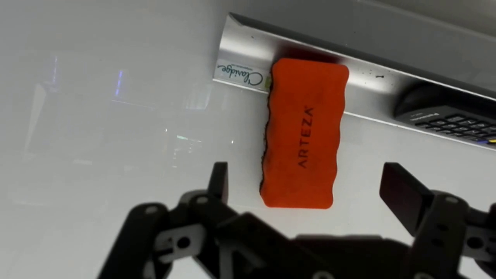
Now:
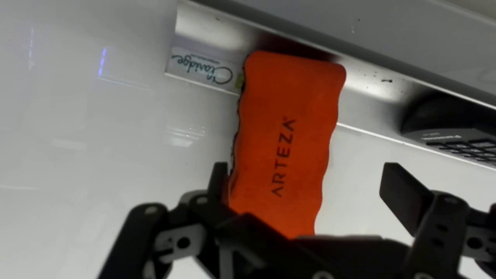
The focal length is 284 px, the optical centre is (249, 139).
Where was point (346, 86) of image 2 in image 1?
[349, 82]
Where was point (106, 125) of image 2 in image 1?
[165, 122]
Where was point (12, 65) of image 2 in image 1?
[100, 79]
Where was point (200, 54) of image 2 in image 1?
[238, 63]
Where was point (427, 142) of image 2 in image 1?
[415, 122]
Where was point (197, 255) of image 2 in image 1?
on the gripper
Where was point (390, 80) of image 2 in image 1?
[382, 76]
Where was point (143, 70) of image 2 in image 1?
[194, 78]
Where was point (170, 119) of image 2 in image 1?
[214, 116]
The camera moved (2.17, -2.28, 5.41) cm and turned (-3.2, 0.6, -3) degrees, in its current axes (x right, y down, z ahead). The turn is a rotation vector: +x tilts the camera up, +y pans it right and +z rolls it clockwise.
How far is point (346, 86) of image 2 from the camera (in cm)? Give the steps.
Same point in image 1: (349, 82)
Lens distortion: small
Without the rotation = (349, 82) rotated by (3.2, -0.6, 3) degrees = (350, 71)
Parallax in y = 71 - 86 = -15 px
Pixels from centre = 71 - 139 = -68 px
Depth = (focal length * move down - pixels from centre * move ahead) / parallax = (284 * (-2.28) - (-68) * 5.41) / (-15) = (-647.52 - (-367.88)) / (-15) = -279.64 / (-15) = 18.6 cm
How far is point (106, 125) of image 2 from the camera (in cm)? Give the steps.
Same point in image 1: (165, 122)
Lens distortion: small
Without the rotation = (165, 122) rotated by (3.2, -0.6, 3) degrees = (163, 101)
Parallax in x = 163 - 106 = 57 px
Pixels from centre = 163 - 249 = -86 px
Depth = (focal length * move right - pixels from centre * move ahead) / parallax = (284 * 2.17 - (-86) * 5.41) / 57 = (616.28 - (-465.26)) / 57 = 1081.54 / 57 = 19.0 cm
